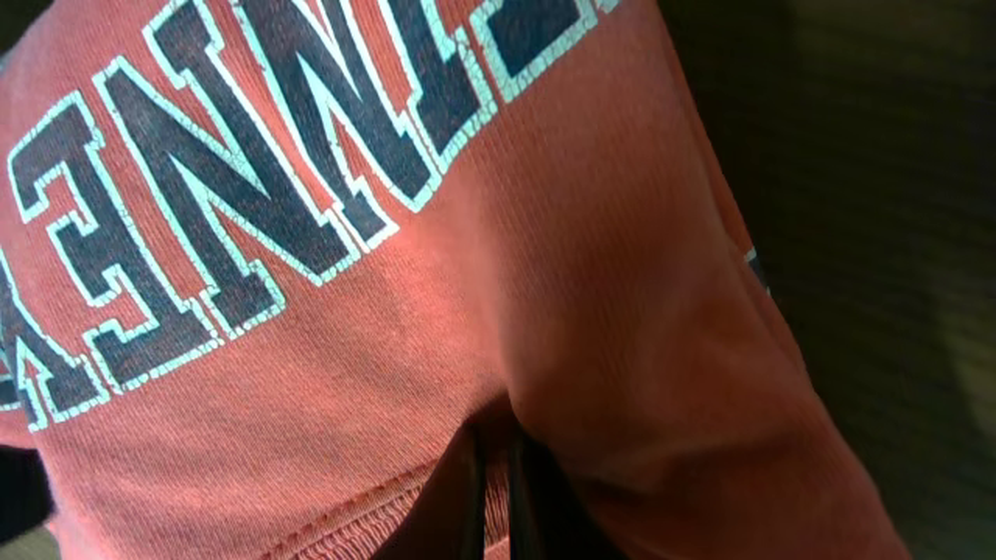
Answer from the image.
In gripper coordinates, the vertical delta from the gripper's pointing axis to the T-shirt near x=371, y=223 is 45 mm up.
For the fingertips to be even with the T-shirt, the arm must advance 7 mm.
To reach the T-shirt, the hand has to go left.
